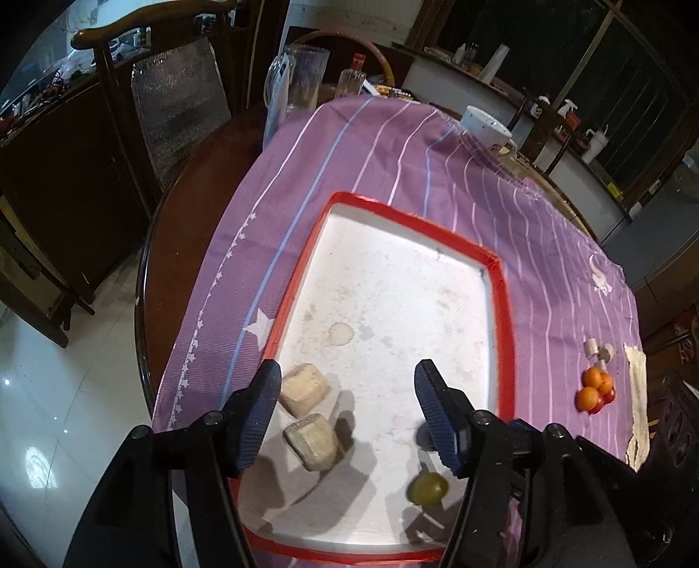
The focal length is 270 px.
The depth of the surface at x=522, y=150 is 44 inches.
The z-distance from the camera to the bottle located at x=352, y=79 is 18 inches.
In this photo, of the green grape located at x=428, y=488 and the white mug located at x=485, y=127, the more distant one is the white mug.
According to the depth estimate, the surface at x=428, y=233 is 11 inches from the camera.
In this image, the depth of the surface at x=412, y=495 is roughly 6 inches.
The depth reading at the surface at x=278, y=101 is 10 inches.
